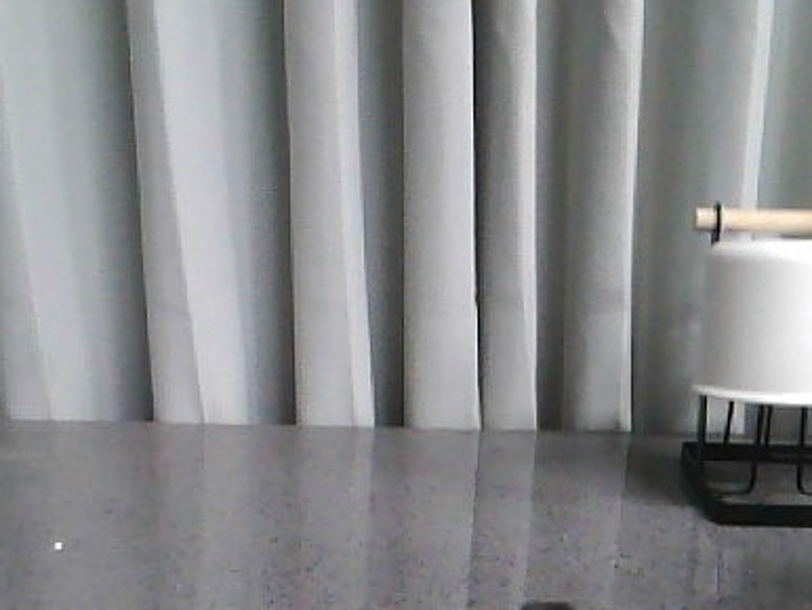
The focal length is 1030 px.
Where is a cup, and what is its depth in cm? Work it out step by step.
Pixel: (779, 333)
Endpoints: (810, 240), (810, 404)
Apparent size = 404 - 240 = 164 px
Actual size ~ 8.7 cm
Depth = focal length * actual size / apparent size = 1030 * 8.7 / 164 = 54.6 cm
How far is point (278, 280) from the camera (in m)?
0.781
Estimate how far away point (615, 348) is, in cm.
79.0
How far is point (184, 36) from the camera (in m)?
0.715
